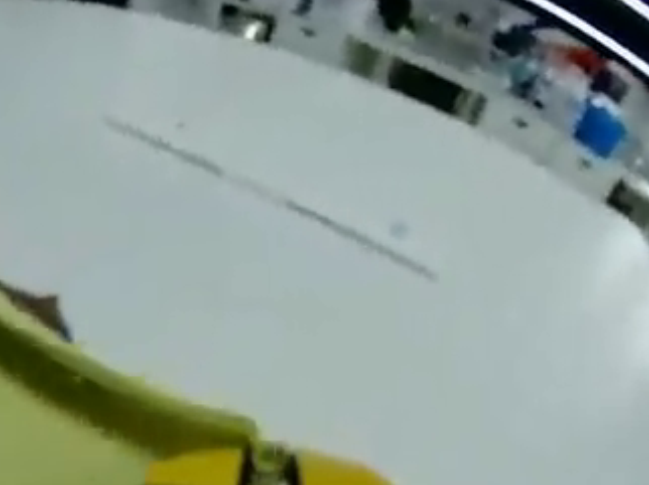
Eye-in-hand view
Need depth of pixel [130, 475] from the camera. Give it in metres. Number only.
0.100

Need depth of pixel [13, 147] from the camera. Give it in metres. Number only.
0.239

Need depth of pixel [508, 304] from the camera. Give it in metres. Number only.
0.282

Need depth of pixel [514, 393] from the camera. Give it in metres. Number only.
0.208

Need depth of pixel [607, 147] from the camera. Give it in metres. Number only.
1.975

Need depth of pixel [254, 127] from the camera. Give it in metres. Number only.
0.398

